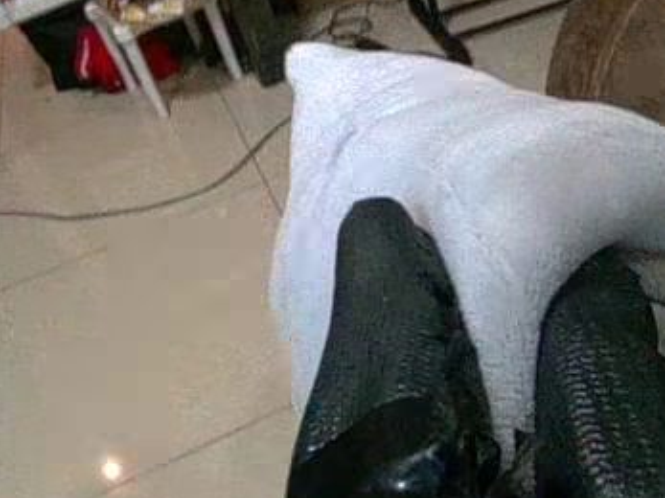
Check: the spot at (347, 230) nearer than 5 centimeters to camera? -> no
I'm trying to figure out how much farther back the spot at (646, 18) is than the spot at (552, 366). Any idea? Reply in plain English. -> Estimated 52.6 centimeters.
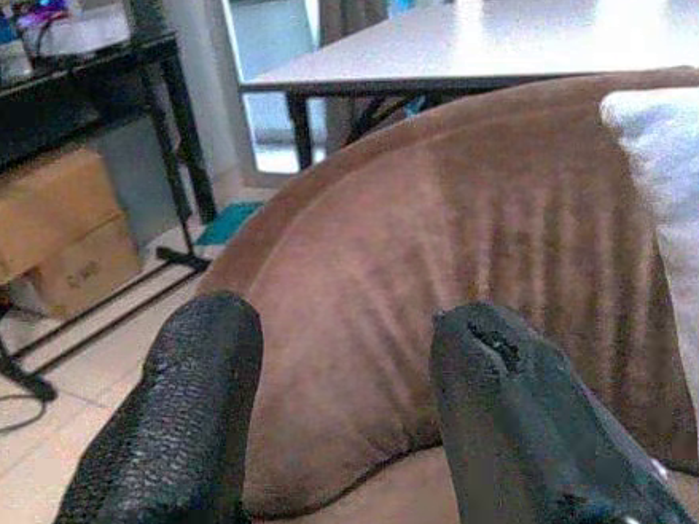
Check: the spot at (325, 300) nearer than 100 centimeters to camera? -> yes
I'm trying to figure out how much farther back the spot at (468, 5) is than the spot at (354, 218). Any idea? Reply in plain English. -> Estimated 68.1 centimeters.
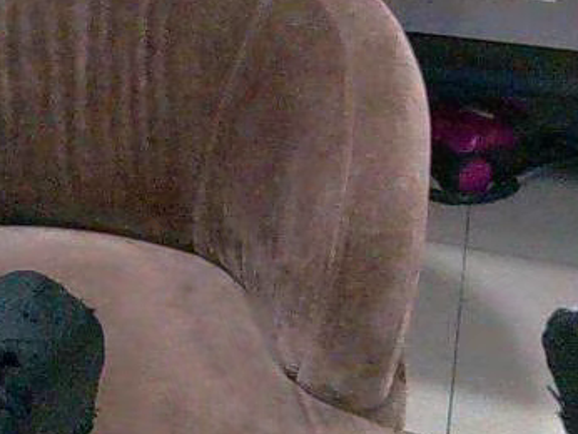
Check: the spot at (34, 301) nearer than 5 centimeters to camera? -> no
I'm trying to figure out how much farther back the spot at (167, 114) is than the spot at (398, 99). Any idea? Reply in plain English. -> Estimated 17.2 centimeters.
